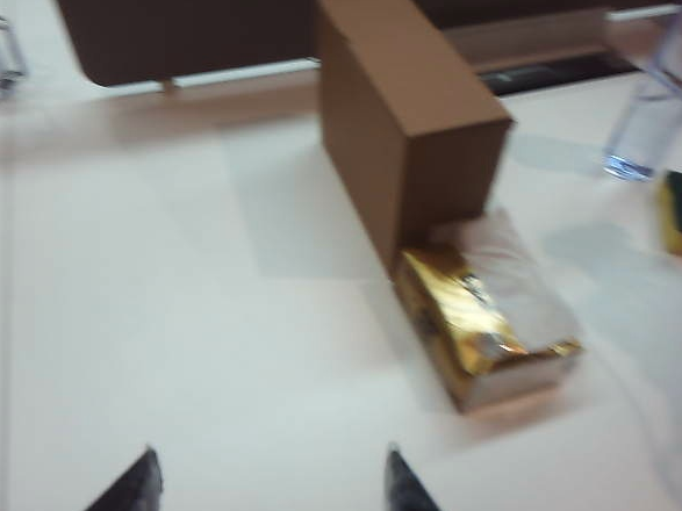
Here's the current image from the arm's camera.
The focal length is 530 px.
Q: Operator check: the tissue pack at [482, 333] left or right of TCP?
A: I'd say right.
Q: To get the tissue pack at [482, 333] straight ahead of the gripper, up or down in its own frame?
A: Move the gripper down.
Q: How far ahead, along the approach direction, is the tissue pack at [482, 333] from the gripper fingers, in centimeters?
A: About 27.1 centimeters.
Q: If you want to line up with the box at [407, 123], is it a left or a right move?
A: For the box at [407, 123], it's right.
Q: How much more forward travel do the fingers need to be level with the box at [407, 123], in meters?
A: 0.338 meters in the pointing direction.
